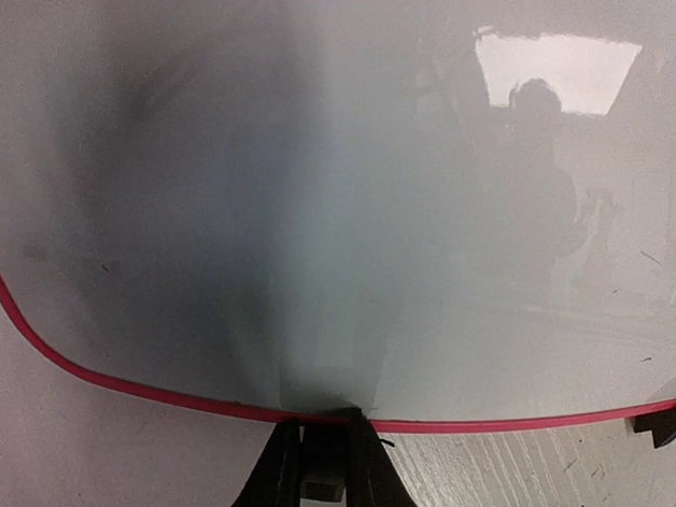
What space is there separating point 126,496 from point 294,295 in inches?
4.03

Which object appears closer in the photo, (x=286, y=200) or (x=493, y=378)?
(x=286, y=200)

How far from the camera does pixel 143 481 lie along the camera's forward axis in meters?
0.10

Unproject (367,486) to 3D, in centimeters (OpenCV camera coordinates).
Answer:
(0.6, 4.6, 6.3)

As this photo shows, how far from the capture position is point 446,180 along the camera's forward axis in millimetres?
89

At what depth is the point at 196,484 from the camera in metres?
0.10

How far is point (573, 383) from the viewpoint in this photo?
119mm

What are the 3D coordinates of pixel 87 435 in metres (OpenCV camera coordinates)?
(-0.093, 0.069, 0.103)

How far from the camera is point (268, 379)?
0.10 metres

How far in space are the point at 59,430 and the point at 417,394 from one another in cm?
13.5

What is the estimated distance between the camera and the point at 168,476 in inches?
4.09

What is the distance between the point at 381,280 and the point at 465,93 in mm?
53

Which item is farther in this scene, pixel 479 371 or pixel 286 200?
pixel 479 371

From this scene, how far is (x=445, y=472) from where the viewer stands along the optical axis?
114 mm

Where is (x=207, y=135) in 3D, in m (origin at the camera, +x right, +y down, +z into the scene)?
(-0.032, -0.029, 0.082)

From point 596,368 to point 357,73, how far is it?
5.44 inches

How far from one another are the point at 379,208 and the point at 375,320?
3.2cm

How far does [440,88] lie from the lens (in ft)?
0.26

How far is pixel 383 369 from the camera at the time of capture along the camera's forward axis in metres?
0.11

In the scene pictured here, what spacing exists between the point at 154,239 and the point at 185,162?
2.4 centimetres

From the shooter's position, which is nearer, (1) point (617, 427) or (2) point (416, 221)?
(2) point (416, 221)
